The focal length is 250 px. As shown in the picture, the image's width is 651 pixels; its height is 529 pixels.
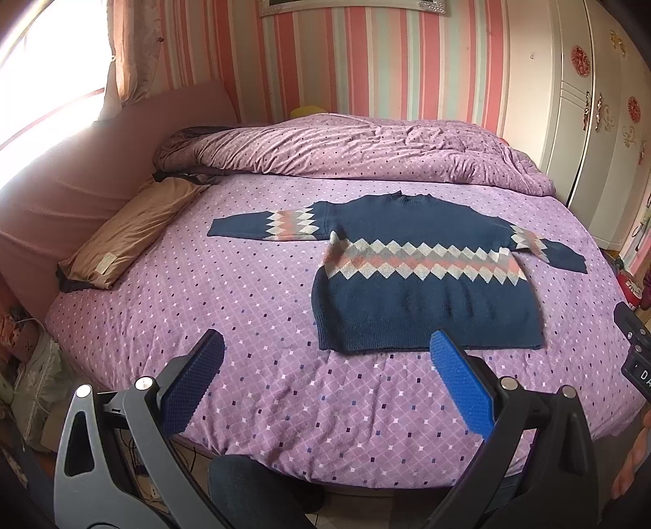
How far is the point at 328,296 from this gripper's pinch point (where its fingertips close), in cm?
40.5

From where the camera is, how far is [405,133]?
105.7 centimetres

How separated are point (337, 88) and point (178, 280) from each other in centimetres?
171.7

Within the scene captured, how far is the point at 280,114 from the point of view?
1.761 metres

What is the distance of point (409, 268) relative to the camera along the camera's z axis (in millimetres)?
588

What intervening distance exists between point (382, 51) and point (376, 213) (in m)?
1.460

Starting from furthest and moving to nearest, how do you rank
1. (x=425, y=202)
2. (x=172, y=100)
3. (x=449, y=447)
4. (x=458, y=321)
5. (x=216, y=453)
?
(x=172, y=100)
(x=425, y=202)
(x=458, y=321)
(x=216, y=453)
(x=449, y=447)

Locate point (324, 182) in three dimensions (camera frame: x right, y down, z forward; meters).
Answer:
(-0.002, -0.321, 0.999)

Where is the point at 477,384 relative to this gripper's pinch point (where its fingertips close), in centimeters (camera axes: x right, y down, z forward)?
(5.5, 1.0, -6.0)

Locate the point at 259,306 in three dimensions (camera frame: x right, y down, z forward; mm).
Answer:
(-143, 99, 533)

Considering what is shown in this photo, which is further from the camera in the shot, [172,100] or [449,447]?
[172,100]

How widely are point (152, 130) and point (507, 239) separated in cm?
170.5

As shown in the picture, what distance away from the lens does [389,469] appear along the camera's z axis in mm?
288

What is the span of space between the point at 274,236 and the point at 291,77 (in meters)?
1.558

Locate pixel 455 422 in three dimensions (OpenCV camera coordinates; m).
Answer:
(0.222, 0.275, 0.321)

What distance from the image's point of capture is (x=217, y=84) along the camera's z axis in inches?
59.71

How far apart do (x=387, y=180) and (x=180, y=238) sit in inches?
32.91

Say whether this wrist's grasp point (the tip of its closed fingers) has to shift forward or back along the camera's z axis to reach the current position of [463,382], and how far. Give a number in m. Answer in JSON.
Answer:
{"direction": "back", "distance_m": 0.049}

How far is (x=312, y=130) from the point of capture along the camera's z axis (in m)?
1.050

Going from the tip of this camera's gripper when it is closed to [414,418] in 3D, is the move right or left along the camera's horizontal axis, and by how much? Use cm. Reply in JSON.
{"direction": "right", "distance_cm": 15.0}

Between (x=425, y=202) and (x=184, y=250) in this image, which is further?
(x=425, y=202)

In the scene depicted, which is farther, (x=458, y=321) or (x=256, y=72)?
(x=256, y=72)

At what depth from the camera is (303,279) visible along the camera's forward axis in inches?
23.35

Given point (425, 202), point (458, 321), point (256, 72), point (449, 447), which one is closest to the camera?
point (449, 447)

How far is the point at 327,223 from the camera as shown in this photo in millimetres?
738

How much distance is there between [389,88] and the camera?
4.850 feet

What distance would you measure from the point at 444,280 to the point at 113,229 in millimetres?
1140
